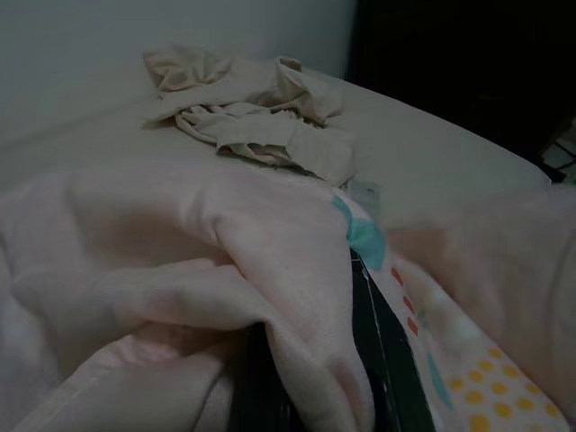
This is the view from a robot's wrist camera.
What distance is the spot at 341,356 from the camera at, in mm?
61 millimeters

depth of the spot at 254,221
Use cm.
7.9 centimeters

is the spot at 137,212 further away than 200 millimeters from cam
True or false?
false

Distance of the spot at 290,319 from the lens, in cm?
6.3 centimeters

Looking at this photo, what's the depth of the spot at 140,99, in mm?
914 millimeters

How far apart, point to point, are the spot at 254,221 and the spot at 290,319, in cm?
2.4 centimeters

